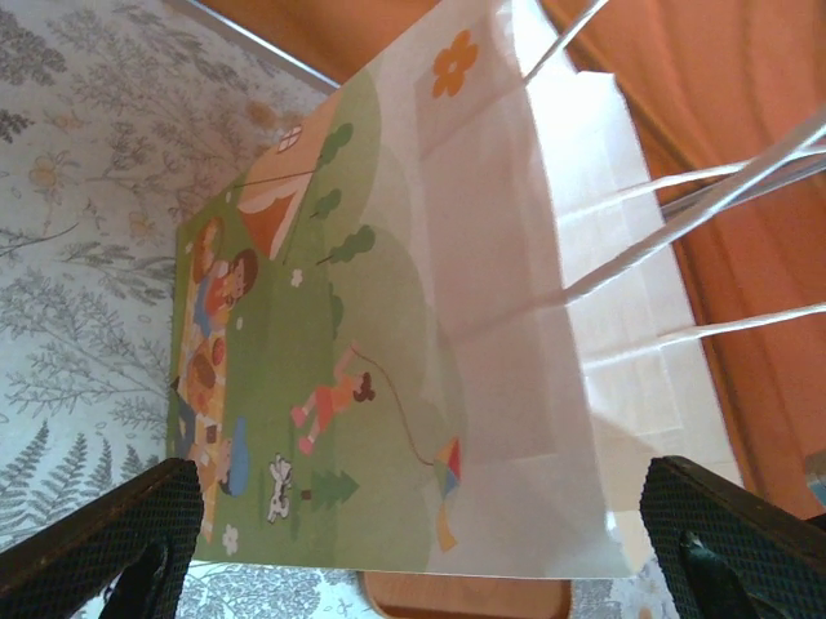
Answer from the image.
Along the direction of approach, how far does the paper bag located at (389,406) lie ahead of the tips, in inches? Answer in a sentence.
The approach depth from the fingertips to the paper bag located at (389,406) is about 2.9 in.
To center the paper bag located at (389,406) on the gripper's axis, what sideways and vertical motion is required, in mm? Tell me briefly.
Go 11 mm to the left and 38 mm down.
